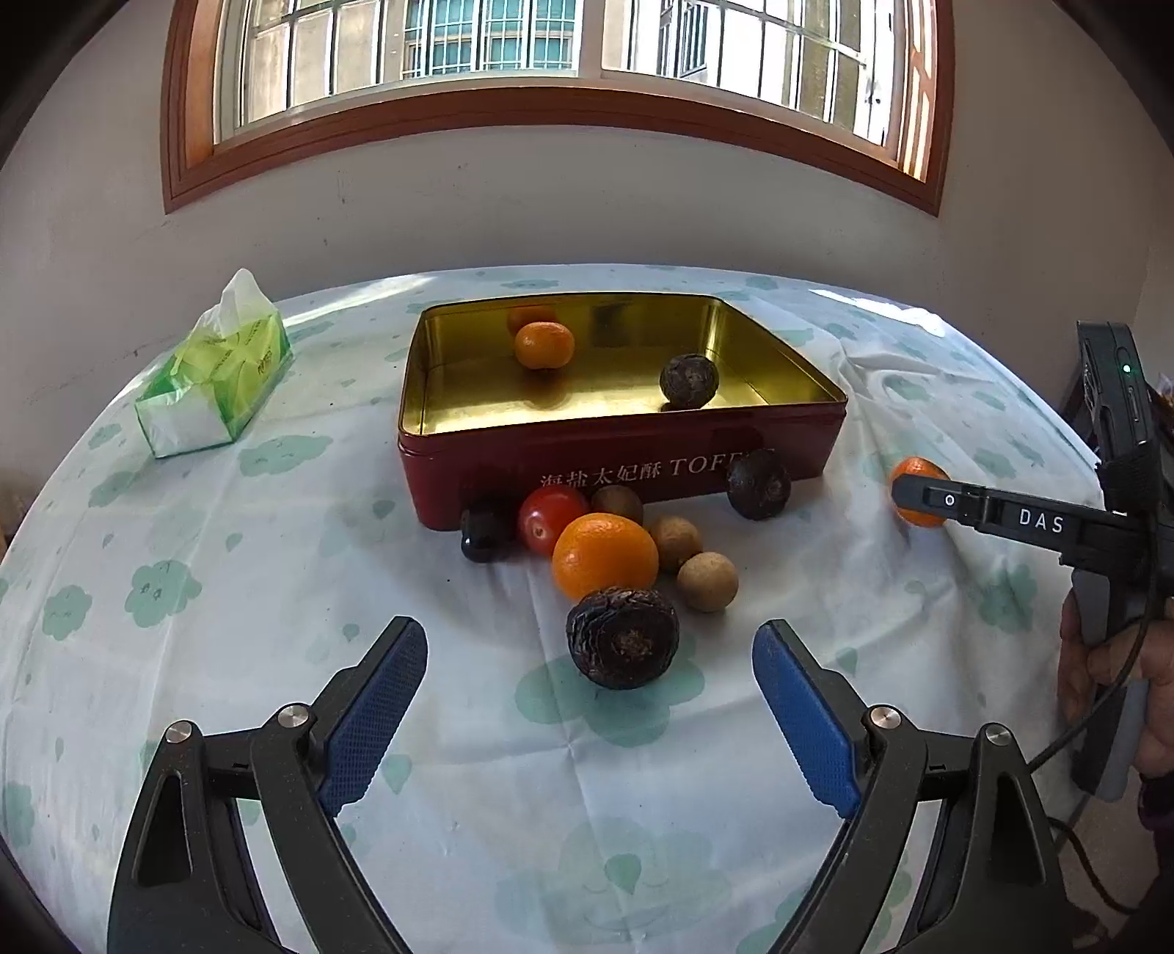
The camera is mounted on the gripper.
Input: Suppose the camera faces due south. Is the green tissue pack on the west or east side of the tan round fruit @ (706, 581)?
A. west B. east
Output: B
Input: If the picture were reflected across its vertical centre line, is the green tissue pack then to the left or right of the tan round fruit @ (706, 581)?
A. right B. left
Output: A
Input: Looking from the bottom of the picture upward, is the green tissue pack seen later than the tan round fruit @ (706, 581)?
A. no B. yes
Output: B
